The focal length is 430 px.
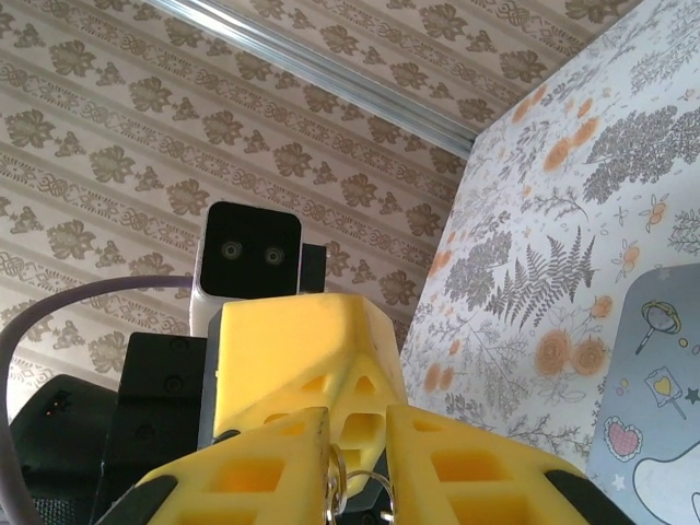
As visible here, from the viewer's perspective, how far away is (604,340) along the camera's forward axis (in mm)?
306

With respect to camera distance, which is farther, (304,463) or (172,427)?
(172,427)

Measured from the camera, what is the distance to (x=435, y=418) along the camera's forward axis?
0.270ft

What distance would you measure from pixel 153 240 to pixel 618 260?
66.9 centimetres

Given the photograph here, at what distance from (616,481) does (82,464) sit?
0.224 m

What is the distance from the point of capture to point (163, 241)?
72.1 cm

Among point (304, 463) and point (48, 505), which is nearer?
point (304, 463)

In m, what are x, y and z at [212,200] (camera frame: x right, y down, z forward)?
(-0.246, -0.108, 0.747)

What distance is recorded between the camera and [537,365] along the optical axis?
1.192 feet

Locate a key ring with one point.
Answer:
[340,481]

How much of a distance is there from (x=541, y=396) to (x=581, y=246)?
13.5cm

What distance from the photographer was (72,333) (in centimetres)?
67.4

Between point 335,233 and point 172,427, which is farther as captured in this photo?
point 335,233

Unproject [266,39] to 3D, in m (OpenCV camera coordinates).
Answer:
(-0.159, -0.406, 0.775)

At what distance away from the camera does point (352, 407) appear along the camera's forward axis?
100 mm

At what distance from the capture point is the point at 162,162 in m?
0.735

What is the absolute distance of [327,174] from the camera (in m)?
0.798

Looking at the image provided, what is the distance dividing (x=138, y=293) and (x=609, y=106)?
0.703 metres
